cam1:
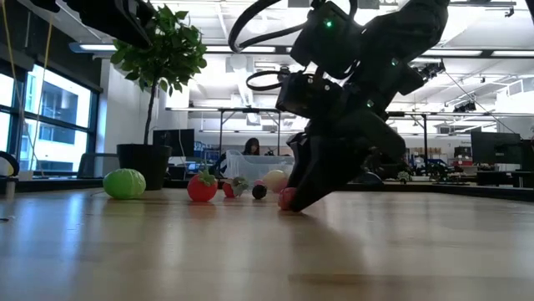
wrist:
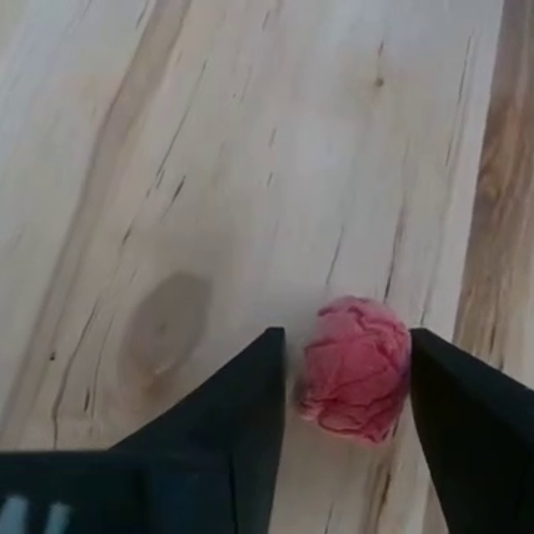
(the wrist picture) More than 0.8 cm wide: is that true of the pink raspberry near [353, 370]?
Yep
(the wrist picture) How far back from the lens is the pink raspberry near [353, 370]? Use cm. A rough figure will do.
~9 cm
